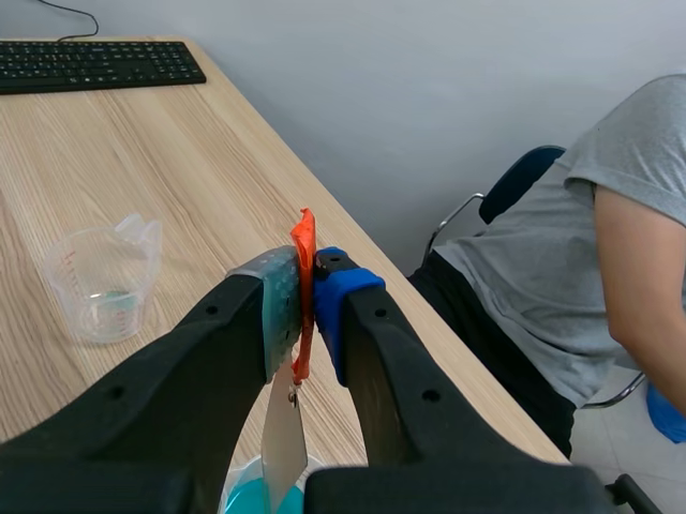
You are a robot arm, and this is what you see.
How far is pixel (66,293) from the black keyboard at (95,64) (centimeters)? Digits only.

45.4

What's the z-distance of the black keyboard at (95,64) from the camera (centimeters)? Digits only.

66.6

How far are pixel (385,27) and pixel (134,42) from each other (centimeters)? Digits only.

45.3

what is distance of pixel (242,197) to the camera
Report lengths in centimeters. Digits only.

60.3

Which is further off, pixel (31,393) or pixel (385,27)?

pixel (385,27)

